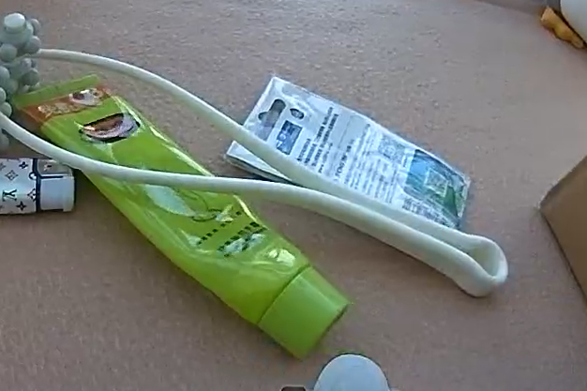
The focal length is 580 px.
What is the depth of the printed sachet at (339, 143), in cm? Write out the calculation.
True size ≈ 10.8 cm
Edge pixels: (260, 99), (464, 212)
Apparent size = sqrt((464 - 260)^2 + (212 - 99)^2) = 233 px
Distance from the camera = focal length * true size / apparent size = 580 * 10.8 / 233 = 26.9 cm
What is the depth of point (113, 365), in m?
0.180
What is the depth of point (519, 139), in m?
0.320
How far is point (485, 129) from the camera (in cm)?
31.3
